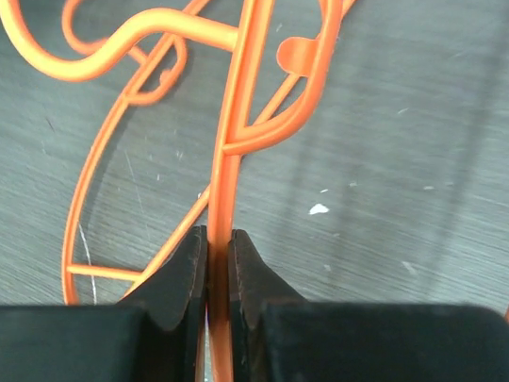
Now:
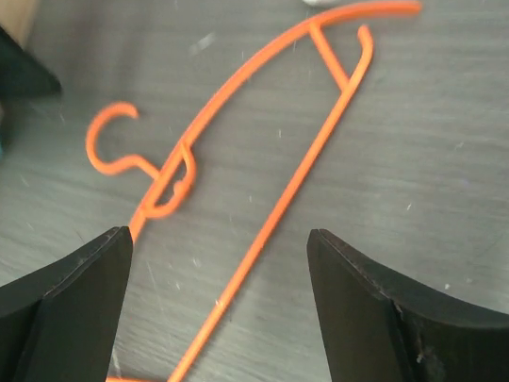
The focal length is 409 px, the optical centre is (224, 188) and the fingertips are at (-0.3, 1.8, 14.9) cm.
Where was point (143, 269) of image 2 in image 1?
[121, 159]
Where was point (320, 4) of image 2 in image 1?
out of view
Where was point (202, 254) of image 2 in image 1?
[186, 146]
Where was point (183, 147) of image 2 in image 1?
[175, 34]
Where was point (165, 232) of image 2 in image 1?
[147, 121]
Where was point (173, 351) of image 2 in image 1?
[151, 242]
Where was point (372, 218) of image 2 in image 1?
[367, 119]
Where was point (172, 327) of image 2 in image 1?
[150, 219]
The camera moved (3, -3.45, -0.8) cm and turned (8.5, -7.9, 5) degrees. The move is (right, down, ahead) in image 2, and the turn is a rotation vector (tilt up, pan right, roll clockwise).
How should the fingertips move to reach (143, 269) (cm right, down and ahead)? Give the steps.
Match in image 1: (121, 159)
Lens distortion: small
With the camera's turn undone = (121, 159) rotated by (-8.5, 7.9, -5) degrees = (180, 226)
Shift in y = 226 − 269 = -43 px
Pixels from centre = 226 − 188 = 38 px
Depth = (focal length × move down − pixels from centre × move ahead) / shift = (409 × (-3.45) − 38 × (-0.8)) / (-43) = (-1411.05 − (-30.4)) / (-43) = -1380.65 / (-43) = 32.1 cm
Right of the camera = (x − centre x) × depth / focal length = (143 − 224) × 32.1 / 409 = -6.4 cm
Down from the camera = (y − centre y) × depth / focal length = (269 − 188) × 32.1 / 409 = 6.4 cm
From the fingertips = (right, down, depth) − fingertips = (-6.4, 6.4, 32.1) − (-0.3, 1.8, 14.9) = (-6.1, 4.6, 17.2) cm
Between the fingers? no
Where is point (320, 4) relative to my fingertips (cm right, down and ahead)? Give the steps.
Match in image 1: out of view, so can't triangulate
Estimated depth ≈ 30.9 cm
Right of the camera ≈ 7.2 cm
Down from the camera ≈ -14.1 cm
From the fingertips = (right, down, depth) − fingertips = (7.2, -14.1, 30.9) − (-0.3, 1.8, 14.9) = (7.5, -15.9, 16.0) cm
Between the fingers? no
